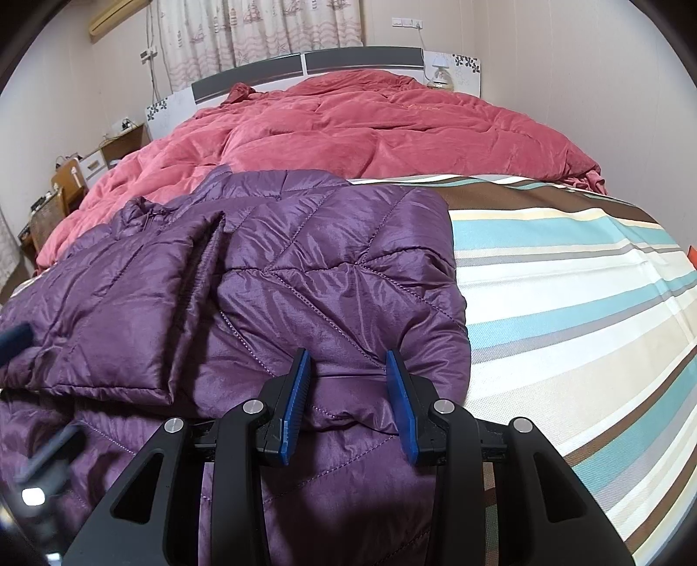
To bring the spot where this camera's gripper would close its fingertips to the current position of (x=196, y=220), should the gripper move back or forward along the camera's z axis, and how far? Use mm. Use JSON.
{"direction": "forward", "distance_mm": 24}

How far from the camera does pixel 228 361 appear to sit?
0.11 meters

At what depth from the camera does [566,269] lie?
0.531 ft

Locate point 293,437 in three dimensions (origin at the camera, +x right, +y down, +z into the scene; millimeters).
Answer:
(-17, 46, 71)

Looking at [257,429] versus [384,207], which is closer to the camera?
[257,429]

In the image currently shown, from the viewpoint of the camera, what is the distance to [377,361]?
0.359ft

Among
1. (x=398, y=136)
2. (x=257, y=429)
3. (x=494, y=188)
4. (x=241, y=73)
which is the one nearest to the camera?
(x=257, y=429)

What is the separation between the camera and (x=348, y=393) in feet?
0.33

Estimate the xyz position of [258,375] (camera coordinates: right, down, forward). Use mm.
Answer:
(-39, 38, 106)

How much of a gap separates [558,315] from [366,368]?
13.6 centimetres

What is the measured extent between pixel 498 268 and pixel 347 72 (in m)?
1.84

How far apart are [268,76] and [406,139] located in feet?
5.78

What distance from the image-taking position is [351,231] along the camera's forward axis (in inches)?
5.49

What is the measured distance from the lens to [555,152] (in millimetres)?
394

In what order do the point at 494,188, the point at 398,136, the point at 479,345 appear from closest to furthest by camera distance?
the point at 479,345 → the point at 494,188 → the point at 398,136

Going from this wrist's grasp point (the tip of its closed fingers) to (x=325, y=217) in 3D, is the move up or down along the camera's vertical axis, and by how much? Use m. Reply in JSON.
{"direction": "up", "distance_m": 0.077}

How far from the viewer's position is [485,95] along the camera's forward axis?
59.72 inches

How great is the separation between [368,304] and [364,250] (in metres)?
0.03

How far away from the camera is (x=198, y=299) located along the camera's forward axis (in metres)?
0.13

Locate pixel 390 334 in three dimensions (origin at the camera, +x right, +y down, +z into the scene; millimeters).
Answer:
(17, 19, 110)

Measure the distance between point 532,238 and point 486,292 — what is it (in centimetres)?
9.2

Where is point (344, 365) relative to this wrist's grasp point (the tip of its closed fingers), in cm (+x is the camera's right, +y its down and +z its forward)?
(-0.3, -0.4, -2.0)

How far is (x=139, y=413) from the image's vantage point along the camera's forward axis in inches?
3.89

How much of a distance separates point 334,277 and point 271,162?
0.35m

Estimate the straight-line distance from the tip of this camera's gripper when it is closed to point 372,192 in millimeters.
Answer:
103

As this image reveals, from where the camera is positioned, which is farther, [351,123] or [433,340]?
[351,123]
